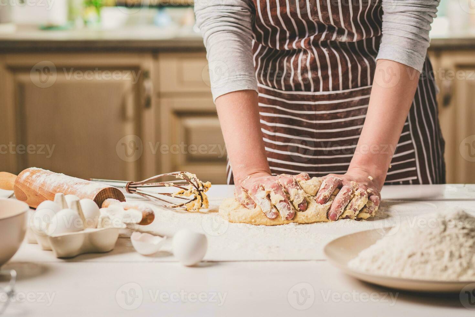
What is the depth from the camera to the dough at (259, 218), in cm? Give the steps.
Edges: (218, 211), (328, 209)
Real size across the view ≈ 20.2 cm
Size in the image = √((328 - 218)² + (211 - 209)²) = 110 px
Focal length ≈ 940 px
Depth = focal length · real size / size in the image = 940 · 20.2 / 110 = 172.6 cm
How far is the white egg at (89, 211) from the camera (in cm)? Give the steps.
Edges: (87, 198), (95, 228)
Real size across the view ≈ 5.2 cm
Size in the image = √((95 - 87)² + (228 - 198)²) = 31 px
Depth = focal length · real size / size in the image = 940 · 5.2 / 31 = 157.7 cm
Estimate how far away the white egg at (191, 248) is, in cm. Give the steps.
Edges: (188, 229), (188, 266)
Real size across the view ≈ 5.9 cm
Size in the image = 266 - 229 = 37 px
Depth = focal length · real size / size in the image = 940 · 5.9 / 37 = 149.9 cm
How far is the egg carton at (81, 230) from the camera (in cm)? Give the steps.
Edges: (30, 225), (125, 225)
Real size across the view ≈ 15.7 cm
Size in the image = 125 - 30 = 95 px
Depth = focal length · real size / size in the image = 940 · 15.7 / 95 = 155.3 cm
